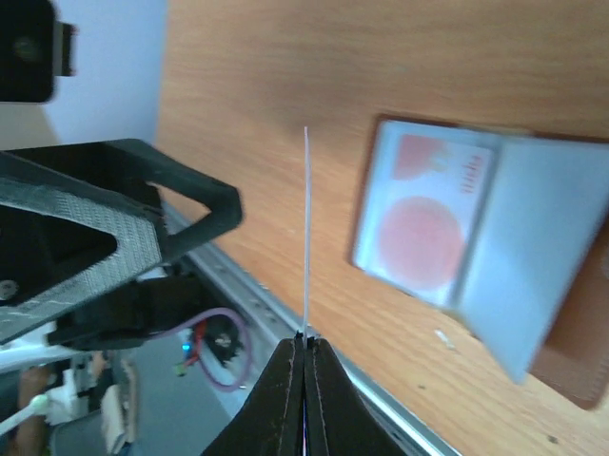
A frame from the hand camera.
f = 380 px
Input: How far away does the card at (307, 229) sit from the point where this was shot, in centimeters? No need to be exact. Don't use digits.
Output: thirty centimetres
Input: Pixel (361, 277) — depth, in centimeters? No need to be exact. Don't use digits.
Output: twenty-six centimetres
Input: i need the depth for pixel (401, 436)
Give it in centimeters. No need to be exact. Don't use digits.
Output: twenty-four centimetres
Input: Which of these two is further from the camera: pixel (77, 231), pixel (324, 167)?
Output: pixel (324, 167)
Input: Which is further off, pixel (575, 421) or pixel (315, 372)?
Output: pixel (575, 421)
Input: What's the range from the camera to pixel (527, 70), in centimeters? No need to be exact. Don't use digits.
Output: seventeen centimetres
